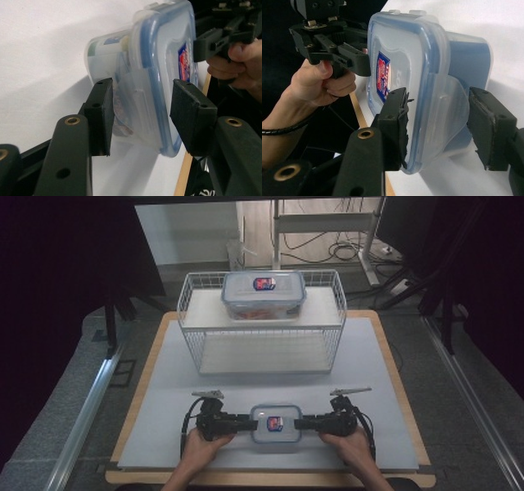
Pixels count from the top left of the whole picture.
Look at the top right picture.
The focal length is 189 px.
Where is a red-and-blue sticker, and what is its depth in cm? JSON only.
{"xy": [382, 75], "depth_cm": 16.8}
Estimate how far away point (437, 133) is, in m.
0.094
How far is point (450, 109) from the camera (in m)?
0.094
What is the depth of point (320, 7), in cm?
21.9
